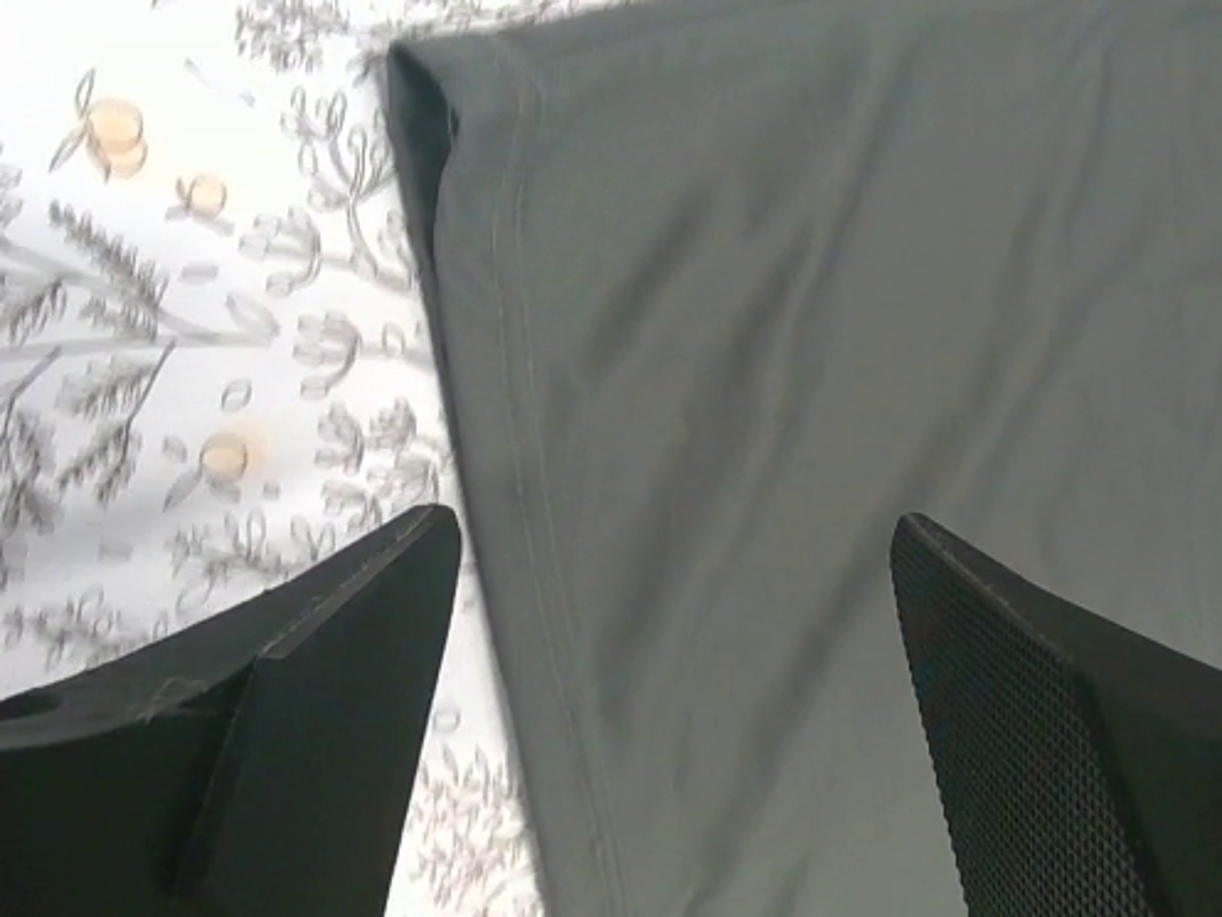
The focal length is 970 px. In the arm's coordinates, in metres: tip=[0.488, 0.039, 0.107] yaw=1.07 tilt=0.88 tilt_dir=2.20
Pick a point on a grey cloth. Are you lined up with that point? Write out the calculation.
Grey cloth: at (1080, 257)
Going straight down, the gripper lands at: (494, 453)
Error right in the picture ~ 0.194 m
Error up in the picture ~ 0.052 m
Picture right, in the arm's axes = (cos(yaw), sin(yaw)) = (cos(1.07), sin(1.07)) = (0.480, 0.877)
Picture up, in the arm's axes = (-sin(yaw), cos(yaw)) = (-0.877, 0.480)
Move = error right * picture right + error up * picture up = 0.194 * (0.480, 0.877) + 0.052 * (-0.877, 0.480) = (0.048, 0.195) m
Target = tip + move = (0.488, 0.039) + (0.048, 0.195) = (0.536, 0.234) m
Distance to move = sqrt(0.048**2 + 0.195**2) = 0.201 m
Lined up (within 0.02 m)? 0.201 >= 0.02, so no
